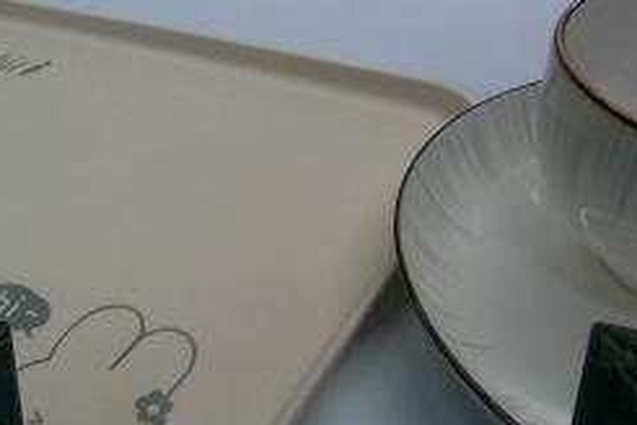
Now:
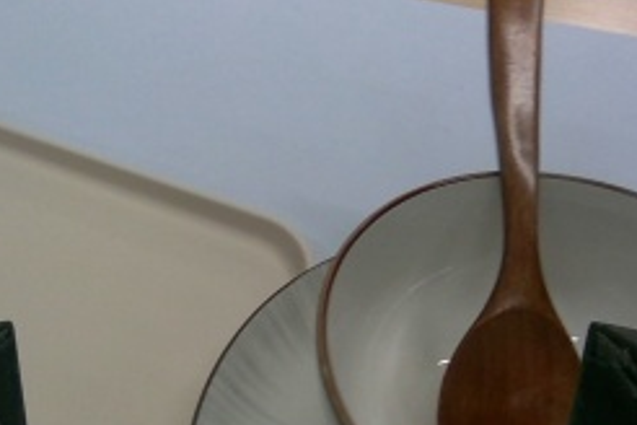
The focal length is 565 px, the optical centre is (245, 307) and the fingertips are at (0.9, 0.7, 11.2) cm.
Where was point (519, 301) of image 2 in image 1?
out of view
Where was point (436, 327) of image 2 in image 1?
out of view
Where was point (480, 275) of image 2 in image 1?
out of view
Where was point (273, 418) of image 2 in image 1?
[461, 229]
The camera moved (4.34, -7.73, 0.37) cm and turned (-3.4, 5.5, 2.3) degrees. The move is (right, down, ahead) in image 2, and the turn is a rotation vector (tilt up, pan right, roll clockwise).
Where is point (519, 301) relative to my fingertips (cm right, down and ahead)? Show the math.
In image 1: out of view, so can't triangulate
Depth by eye ~ 15.4 cm
Right of the camera = (x - centre x) * depth / focal length = (519 - 245) * 15.4 / 565 = 7.5 cm
Down from the camera = (y - centre y) * depth / focal length = (301 - 307) * 15.4 / 565 = -0.2 cm
Offset = (right, down, depth) - fingertips = (7.5, -0.2, 15.4) - (0.9, 0.7, 11.2) = (6.6, -0.9, 4.2) cm
Would closing now pinch that exact spot? no
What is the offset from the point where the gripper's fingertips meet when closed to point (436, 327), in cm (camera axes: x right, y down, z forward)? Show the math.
In image 1: out of view, so can't triangulate
Depth by eye ~ 17.4 cm
Right of the camera = (x - centre x) * depth / focal length = (436 - 245) * 17.4 / 565 = 5.9 cm
Down from the camera = (y - centre y) * depth / focal length = (327 - 307) * 17.4 / 565 = 0.6 cm
Offset = (right, down, depth) - fingertips = (5.9, 0.6, 17.4) - (0.9, 0.7, 11.2) = (5.0, -0.1, 6.2) cm
Would closing now pinch that exact spot? no
